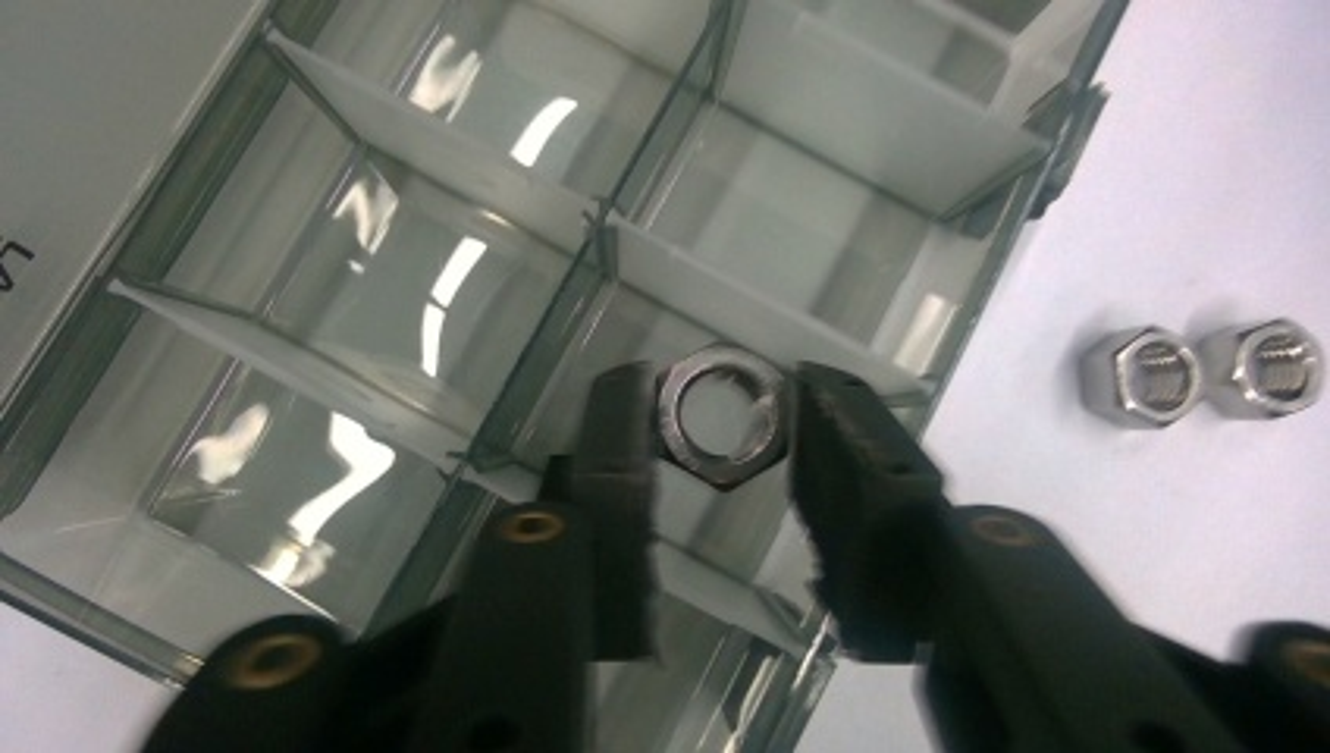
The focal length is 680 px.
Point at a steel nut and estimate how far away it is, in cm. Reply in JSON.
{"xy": [1262, 359], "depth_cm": 16.0}
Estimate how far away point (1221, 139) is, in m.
0.168
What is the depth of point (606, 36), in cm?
15.7
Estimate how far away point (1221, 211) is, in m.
0.167
